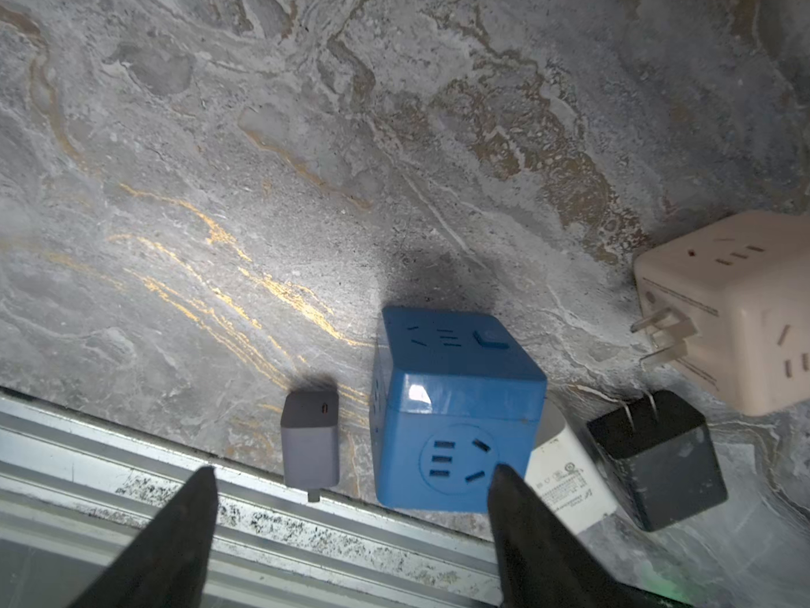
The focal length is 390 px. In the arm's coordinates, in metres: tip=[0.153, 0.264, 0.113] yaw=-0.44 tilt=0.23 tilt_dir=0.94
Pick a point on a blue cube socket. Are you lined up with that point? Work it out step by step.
Blue cube socket: pixel (461, 387)
Where the gripper would land: (352, 322)
Offset right in the picture ≈ 0.039 m
Offset up in the picture ≈ -0.001 m
Picture right, in the arm's axes = (cos(yaw), sin(yaw)) = (cos(-0.44), sin(-0.44)) = (0.905, -0.426)
Picture up, in the arm's axes = (-sin(yaw), cos(yaw)) = (0.426, 0.905)
Move = offset right × picture right + offset up × picture up = 0.039 × (0.905, -0.426) + (-0.001) × (0.426, 0.905) = (0.035, -0.018) m
New position = tip + move = (0.153, 0.264) + (0.035, -0.018) = (0.188, 0.246) m
Distance to move = √(0.035² + (-0.018)²) = 0.039 m
Lined up (within 0.02 m)? 0.039 ≥ 0.02, so no
